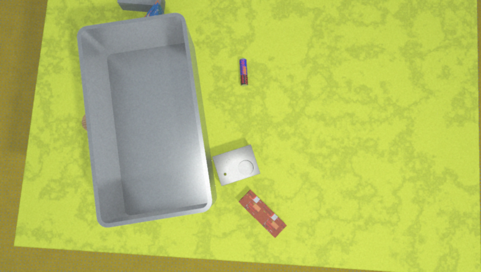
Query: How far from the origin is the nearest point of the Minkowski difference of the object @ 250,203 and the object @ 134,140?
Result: 5.2 centimeters
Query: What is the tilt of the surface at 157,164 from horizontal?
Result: 0 degrees
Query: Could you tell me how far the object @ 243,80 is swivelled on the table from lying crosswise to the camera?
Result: 87 degrees
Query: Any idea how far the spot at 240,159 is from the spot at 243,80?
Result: 19.4 centimeters
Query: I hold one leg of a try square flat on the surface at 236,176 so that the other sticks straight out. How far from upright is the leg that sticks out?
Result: 0 degrees
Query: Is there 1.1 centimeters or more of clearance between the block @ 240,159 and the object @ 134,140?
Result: Nope
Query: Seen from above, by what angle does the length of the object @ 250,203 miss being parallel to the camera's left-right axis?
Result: 44 degrees
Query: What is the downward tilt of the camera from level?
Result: 83 degrees
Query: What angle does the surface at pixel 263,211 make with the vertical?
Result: 90 degrees
